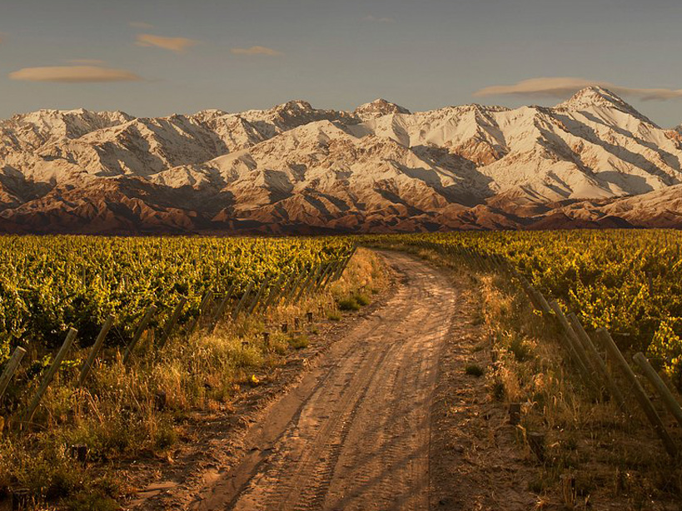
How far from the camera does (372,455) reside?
8.28m

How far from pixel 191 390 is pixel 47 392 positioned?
2.51 meters

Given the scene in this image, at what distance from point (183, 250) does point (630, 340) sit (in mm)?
22552

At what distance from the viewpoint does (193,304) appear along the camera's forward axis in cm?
1548

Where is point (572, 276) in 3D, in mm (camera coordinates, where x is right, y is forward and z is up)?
(8053, 19937, -748)

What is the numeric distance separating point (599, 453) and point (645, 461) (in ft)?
1.94

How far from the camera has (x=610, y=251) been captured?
26.6 m

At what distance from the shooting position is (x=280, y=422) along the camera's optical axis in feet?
31.9

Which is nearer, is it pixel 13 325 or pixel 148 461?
pixel 148 461

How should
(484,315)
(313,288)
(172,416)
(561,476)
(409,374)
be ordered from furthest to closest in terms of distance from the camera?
1. (313,288)
2. (484,315)
3. (409,374)
4. (172,416)
5. (561,476)

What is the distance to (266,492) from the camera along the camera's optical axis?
7173 mm

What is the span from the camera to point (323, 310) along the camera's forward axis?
69.6ft

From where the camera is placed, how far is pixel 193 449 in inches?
333

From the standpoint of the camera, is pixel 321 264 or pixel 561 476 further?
pixel 321 264

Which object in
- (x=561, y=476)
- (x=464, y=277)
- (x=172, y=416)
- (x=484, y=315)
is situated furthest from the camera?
(x=464, y=277)

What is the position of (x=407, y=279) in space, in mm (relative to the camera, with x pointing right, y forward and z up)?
(4168, 35553, -1504)

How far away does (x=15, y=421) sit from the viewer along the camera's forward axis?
28.6 ft

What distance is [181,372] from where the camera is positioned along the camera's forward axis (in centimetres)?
1121

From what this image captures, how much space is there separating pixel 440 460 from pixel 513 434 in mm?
1507

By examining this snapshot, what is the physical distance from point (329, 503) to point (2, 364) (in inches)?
230

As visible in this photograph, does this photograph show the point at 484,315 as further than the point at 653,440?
Yes

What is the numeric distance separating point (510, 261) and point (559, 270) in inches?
273

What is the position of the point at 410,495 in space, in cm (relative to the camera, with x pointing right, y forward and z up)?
(88, 711, -304)
